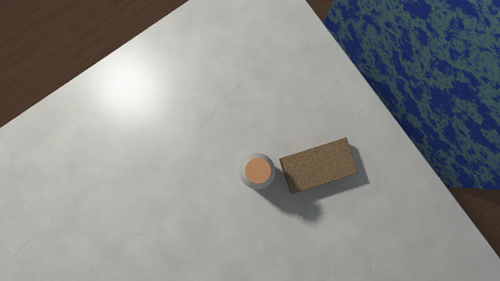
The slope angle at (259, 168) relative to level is 0 deg.
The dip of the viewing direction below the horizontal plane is 85 deg.
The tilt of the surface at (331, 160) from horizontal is 0 deg.
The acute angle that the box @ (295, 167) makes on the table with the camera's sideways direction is 18 deg.
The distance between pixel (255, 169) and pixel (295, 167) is 0.11 m.
